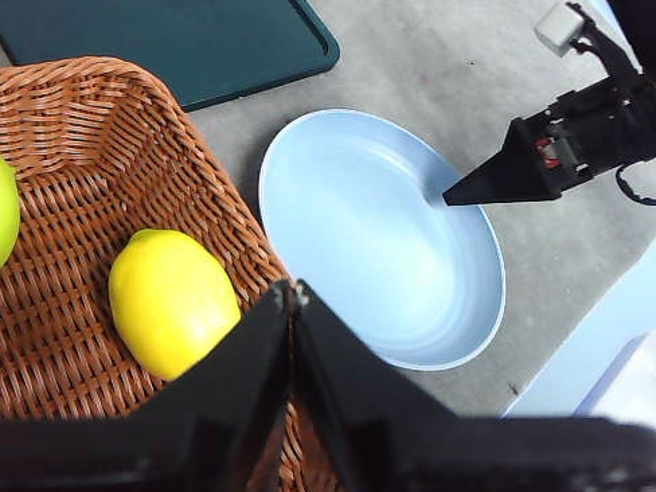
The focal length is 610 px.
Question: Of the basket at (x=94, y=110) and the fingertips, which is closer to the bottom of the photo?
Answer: the fingertips

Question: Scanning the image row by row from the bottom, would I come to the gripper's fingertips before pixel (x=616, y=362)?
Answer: no

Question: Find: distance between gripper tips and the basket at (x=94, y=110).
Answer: 24.5 cm

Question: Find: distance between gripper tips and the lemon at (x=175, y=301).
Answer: 15.4 cm

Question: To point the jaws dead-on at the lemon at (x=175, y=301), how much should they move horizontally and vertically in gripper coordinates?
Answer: left by 5.2 cm and down by 7.7 cm

